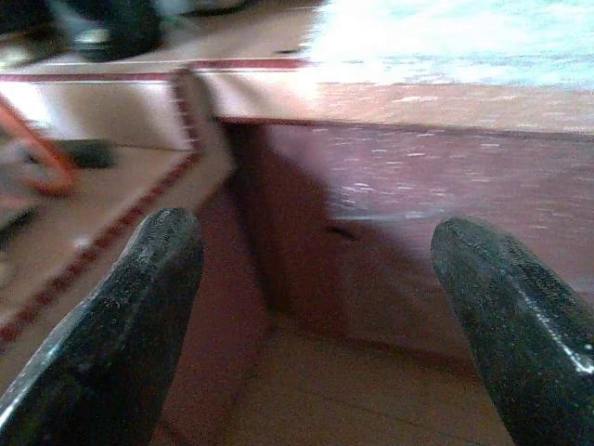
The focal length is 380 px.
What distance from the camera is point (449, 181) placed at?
48.5 centimetres

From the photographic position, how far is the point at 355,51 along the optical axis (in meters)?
0.41

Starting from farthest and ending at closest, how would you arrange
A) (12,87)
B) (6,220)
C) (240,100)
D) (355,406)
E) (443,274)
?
(355,406) > (12,87) > (240,100) > (6,220) > (443,274)

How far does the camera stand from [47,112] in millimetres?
611

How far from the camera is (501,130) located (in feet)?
1.30

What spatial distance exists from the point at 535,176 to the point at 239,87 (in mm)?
377

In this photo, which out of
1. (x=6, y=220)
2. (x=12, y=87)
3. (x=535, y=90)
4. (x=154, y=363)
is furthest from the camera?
(x=12, y=87)

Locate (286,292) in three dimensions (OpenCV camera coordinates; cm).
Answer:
(-3.4, 15.7, 87.2)

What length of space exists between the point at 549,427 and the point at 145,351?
70mm

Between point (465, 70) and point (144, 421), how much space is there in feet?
1.29

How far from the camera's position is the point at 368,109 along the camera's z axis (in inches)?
17.12

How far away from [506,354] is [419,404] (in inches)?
34.02

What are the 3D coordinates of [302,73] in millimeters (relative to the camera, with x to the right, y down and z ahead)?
(1, -176, 440)

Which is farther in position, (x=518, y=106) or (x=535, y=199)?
(x=535, y=199)

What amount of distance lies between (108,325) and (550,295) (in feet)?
0.25

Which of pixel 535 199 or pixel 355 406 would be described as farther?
pixel 355 406

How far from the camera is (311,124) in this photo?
1.641 feet

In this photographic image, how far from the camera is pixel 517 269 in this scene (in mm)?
74

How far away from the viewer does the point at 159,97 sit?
498mm

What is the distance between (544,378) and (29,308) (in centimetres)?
41.7

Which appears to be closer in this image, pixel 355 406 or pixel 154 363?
pixel 154 363

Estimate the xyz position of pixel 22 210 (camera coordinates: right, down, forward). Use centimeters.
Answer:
(-32.7, -1.6, 44.1)

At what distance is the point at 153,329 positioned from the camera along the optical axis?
6.9cm
